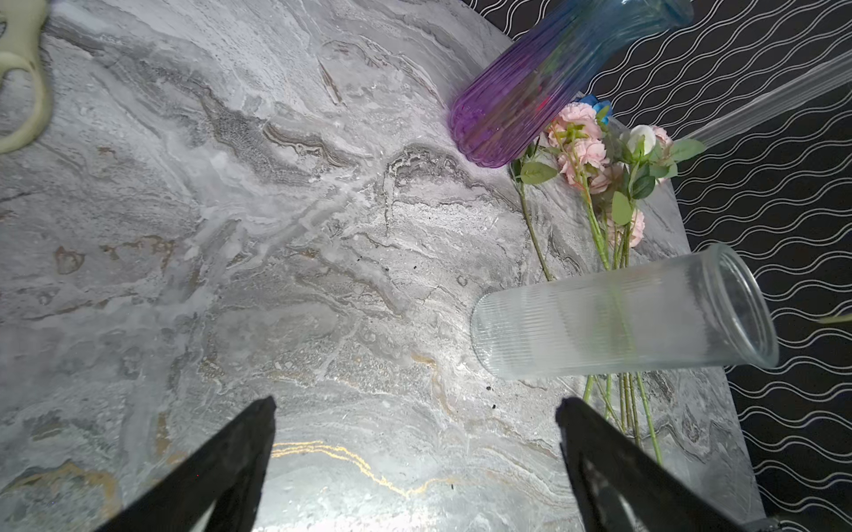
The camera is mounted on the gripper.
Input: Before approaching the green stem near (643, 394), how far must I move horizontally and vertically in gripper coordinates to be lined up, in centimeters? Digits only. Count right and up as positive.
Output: (29.9, -24.6)
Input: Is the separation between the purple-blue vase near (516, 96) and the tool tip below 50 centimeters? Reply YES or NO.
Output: YES
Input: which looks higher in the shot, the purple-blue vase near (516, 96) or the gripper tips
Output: the purple-blue vase near (516, 96)
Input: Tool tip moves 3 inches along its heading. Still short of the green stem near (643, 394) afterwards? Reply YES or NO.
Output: YES
